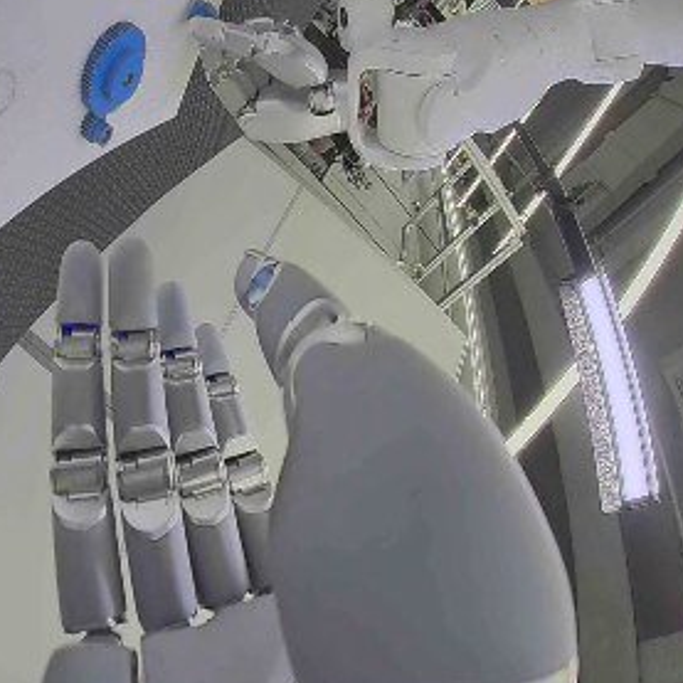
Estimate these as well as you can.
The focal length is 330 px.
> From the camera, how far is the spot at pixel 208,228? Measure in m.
1.274 metres
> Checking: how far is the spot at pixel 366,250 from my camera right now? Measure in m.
1.368 metres
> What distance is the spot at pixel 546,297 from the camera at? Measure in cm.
254.5 centimetres
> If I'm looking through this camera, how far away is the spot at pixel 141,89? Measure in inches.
10.0 inches
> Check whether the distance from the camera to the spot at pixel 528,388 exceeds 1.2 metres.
yes
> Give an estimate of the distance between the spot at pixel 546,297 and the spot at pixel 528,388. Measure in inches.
25.4 inches
